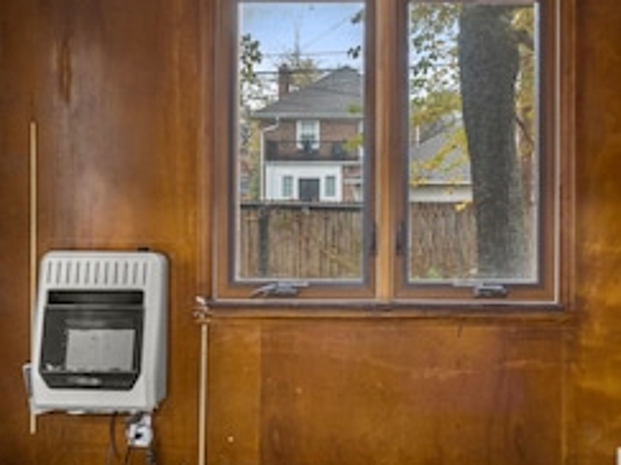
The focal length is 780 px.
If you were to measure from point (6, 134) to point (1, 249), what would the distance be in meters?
0.47

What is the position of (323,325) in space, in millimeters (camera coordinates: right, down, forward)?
(64, 375, 3188)

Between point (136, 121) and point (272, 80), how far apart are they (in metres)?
0.58

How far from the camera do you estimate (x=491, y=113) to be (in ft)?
10.3

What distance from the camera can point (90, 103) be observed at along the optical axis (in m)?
3.28

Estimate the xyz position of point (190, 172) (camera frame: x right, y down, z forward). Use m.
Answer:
(-0.48, -0.25, 3.24)

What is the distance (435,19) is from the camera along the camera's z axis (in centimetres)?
314

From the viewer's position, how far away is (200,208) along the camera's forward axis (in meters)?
3.24

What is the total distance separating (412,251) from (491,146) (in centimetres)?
54

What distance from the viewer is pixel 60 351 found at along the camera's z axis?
3.17 metres

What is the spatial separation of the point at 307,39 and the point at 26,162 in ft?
4.14

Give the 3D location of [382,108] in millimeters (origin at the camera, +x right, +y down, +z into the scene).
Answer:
(301, -507, 3147)

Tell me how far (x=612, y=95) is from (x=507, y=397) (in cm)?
128

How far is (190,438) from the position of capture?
3.25 metres

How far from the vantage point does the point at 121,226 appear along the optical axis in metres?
3.29

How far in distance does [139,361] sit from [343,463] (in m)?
0.91

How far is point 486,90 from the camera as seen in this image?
3128 millimetres

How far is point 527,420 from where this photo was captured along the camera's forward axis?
3.08 meters
